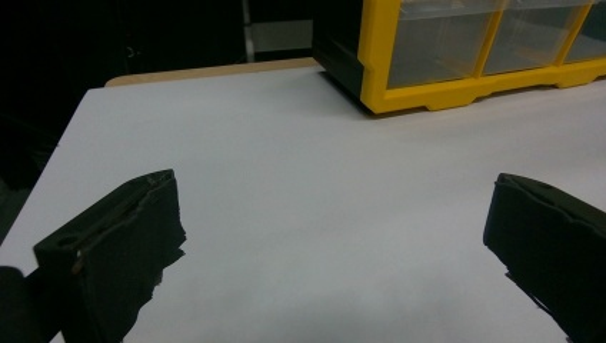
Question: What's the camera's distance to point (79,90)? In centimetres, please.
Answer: Approx. 106.0 cm.

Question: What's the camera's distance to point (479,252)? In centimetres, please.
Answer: Approx. 18.2 cm.

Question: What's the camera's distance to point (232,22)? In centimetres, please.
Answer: Approx. 128.4 cm.

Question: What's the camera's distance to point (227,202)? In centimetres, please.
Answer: Approx. 21.5 cm.

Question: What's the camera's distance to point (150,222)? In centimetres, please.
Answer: Approx. 7.3 cm.

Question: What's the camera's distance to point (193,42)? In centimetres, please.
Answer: Approx. 125.2 cm.

